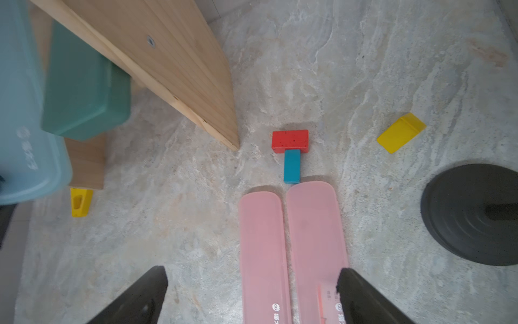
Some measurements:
Out of the blue block near (292,154) and the yellow block near (407,126), the TCP is closer to the blue block.
The pink case near (267,306) lies ahead of the gripper tips, along the gripper axis, by 10.9 centimeters.
From the hand camera's perspective, the pink case near (267,306) is offset from the gripper centerline by 22.8 centimeters down.
The off-center distance of the pink case near (267,306) from the gripper centerline is 2.3 centimeters right.
